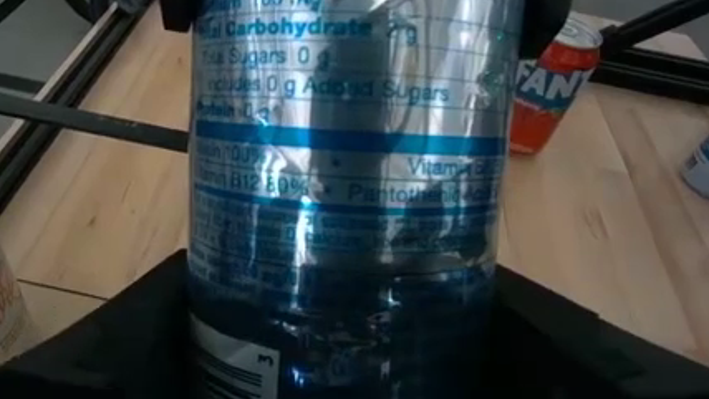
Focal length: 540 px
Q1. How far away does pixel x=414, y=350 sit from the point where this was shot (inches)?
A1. Looks like 2.8 in.

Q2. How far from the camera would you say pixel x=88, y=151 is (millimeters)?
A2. Roughly 424 mm.

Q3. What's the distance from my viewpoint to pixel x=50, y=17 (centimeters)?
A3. About 195.5 cm from the camera.

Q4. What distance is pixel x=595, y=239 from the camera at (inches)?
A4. 19.1 in from the camera.

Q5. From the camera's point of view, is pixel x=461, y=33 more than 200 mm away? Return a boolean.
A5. False

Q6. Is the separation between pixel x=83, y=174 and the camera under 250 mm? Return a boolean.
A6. False

